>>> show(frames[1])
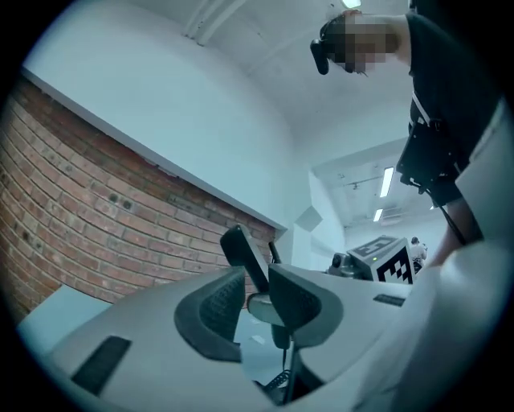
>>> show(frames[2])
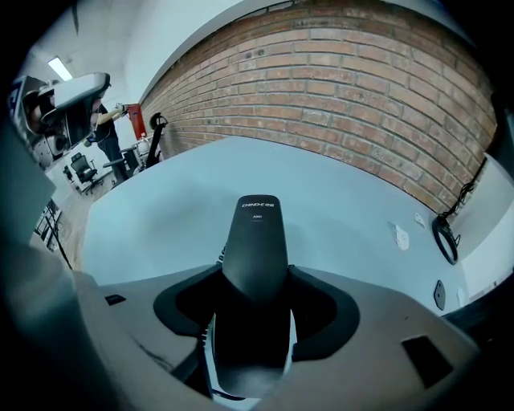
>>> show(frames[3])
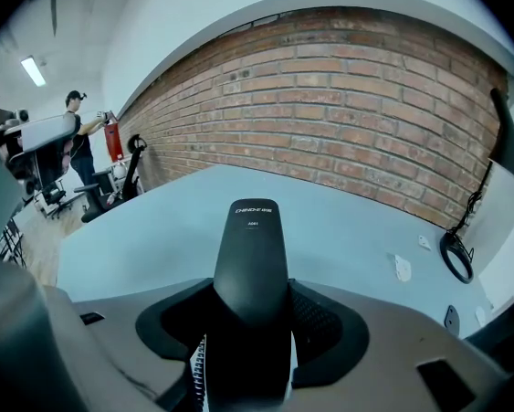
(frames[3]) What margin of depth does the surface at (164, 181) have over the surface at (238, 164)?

Roughly 643 mm.

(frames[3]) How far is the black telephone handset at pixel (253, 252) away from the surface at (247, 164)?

631 mm or so.

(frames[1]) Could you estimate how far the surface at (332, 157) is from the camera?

About 1159 mm.

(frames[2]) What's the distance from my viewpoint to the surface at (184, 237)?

About 187 mm from the camera.

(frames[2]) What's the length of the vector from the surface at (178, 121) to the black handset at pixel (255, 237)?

Best guess: 1543 mm.

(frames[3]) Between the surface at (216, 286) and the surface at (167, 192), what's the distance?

Straight line: 498 mm.

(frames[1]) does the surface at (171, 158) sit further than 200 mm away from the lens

Yes

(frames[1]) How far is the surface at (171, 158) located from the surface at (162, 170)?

Roughly 135 mm.

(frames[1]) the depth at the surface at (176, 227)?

Depth: 530 mm.

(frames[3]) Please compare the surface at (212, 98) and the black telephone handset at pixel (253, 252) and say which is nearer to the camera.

The black telephone handset at pixel (253, 252).

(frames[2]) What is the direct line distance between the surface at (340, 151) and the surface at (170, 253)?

Just about 612 mm.

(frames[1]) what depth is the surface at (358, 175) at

The camera is 2366 mm from the surface at (358, 175).

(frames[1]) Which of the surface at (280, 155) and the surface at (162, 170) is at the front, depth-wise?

The surface at (162, 170) is closest.

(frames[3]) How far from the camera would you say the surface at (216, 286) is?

Its depth is about 90 mm.

